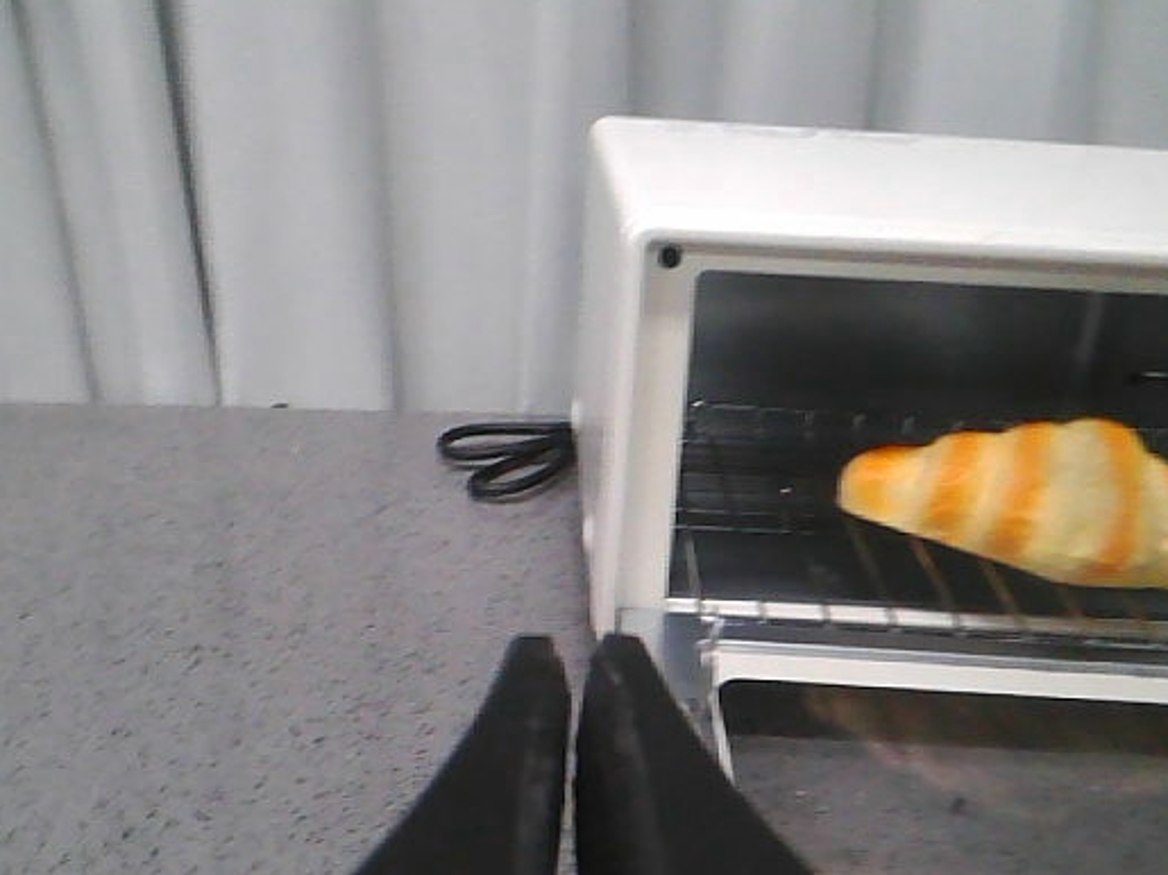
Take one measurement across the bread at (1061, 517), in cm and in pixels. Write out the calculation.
Physical size ≈ 5.8 cm
Edge pixels: (1059, 580), (1064, 424)
Apparent size = √((1064 − 1059)² + (580 − 424)²) = 156 px
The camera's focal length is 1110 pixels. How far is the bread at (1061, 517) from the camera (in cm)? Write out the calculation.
Distance = focal length × physical size ÷ apparent size = 1110 × 5.8 ÷ 156 = 41.3 cm
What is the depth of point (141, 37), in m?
0.60
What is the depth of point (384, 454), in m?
0.65
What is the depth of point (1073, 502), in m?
0.39
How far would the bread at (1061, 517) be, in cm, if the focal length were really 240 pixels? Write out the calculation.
Distance = focal length × physical size ÷ apparent size = 240 × 5.8 ÷ 156 = 8.9 cm
